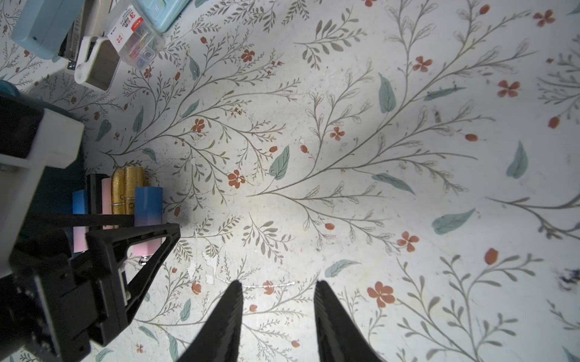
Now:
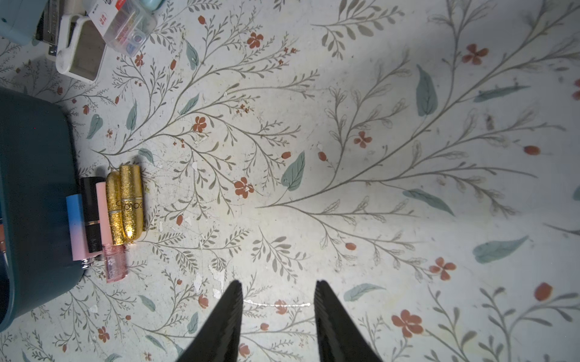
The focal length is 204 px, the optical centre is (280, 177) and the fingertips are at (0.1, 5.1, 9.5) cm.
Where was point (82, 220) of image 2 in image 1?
[86, 213]
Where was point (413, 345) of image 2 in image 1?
[387, 314]
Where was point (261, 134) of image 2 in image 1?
[252, 132]
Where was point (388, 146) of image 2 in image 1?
[358, 138]
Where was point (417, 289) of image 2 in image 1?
[388, 262]
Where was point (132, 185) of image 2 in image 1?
[135, 182]
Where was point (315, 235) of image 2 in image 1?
[299, 218]
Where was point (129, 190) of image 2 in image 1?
[132, 186]
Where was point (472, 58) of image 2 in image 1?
[421, 67]
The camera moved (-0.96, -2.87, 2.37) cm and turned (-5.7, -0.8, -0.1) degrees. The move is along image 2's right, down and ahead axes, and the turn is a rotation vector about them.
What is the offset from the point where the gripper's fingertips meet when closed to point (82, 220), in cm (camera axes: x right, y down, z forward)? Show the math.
Match in image 1: (86, 213)
Lens distortion: small
With the camera's turn undone = (86, 213) rotated by (5.7, 0.8, 0.1) degrees = (94, 192)
Shift in y = 192 − 220 = -28 px
Pixels from centre = 192 − 177 = 15 px
Depth = (focal length × move down − pixels from centre × move ahead) / shift = (204 × (-2.87) − 15 × 2.37) / (-28) = (-585.48 − 35.55) / (-28) = -621.03 / (-28) = 22.2 cm
Right of the camera ≈ -21.6 cm
Down from the camera ≈ 4.5 cm
Offset = (right, down, depth) − fingertips = (-21.6, 4.5, 22.2) − (0.1, 5.1, 9.5) = (-21.7, -0.6, 12.7) cm
Would closing now pinch that exact spot? no
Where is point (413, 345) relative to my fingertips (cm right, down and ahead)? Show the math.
Match in image 1: (387, 314)
Lens distortion: small
With the camera's turn undone = (387, 314) rotated by (5.7, 0.8, 0.1) degrees = (384, 287)
Shift in y = 287 − 345 = -58 px
Pixels from centre = 287 − 177 = 110 px
Depth = (focal length × move down − pixels from centre × move ahead) / shift = (204 × (-2.87) − 110 × 2.37) / (-58) = (-585.48 − 260.7) / (-58) = -846.18 / (-58) = 14.6 cm
Right of the camera ≈ 9.5 cm
Down from the camera ≈ 11.3 cm
Offset = (right, down, depth) − fingertips = (9.5, 11.3, 14.6) − (0.1, 5.1, 9.5) = (9.4, 6.2, 5.1) cm
Would closing now pinch that exact spot? no
